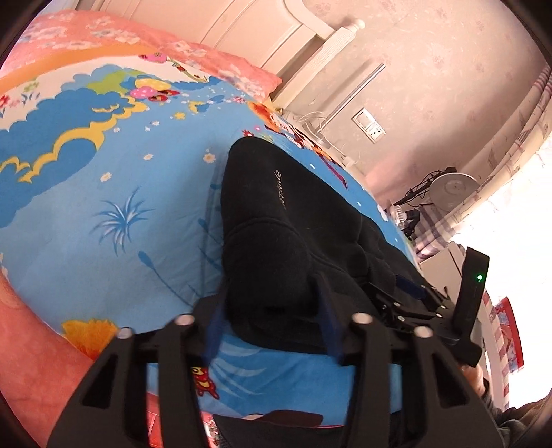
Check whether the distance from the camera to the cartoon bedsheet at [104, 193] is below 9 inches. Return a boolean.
true
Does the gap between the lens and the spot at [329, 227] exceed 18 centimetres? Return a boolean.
true
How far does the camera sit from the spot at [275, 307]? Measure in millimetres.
116 millimetres
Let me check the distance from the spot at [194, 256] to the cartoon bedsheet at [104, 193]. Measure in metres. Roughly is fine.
0.09 metres
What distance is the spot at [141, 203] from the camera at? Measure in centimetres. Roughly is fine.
15 centimetres
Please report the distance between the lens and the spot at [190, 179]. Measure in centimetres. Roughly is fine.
20 centimetres
